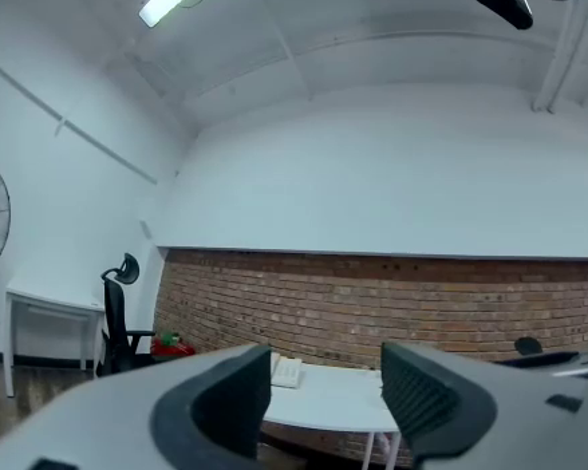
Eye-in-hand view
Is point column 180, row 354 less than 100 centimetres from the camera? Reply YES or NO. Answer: NO
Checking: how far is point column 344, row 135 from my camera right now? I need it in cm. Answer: Around 149.7 centimetres
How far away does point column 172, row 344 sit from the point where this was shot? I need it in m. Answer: Around 1.483 metres
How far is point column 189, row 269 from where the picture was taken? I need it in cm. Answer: Around 190.8 centimetres
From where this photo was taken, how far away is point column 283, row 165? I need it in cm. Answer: Around 164.7 centimetres
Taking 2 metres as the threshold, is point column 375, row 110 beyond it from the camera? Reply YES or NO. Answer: NO
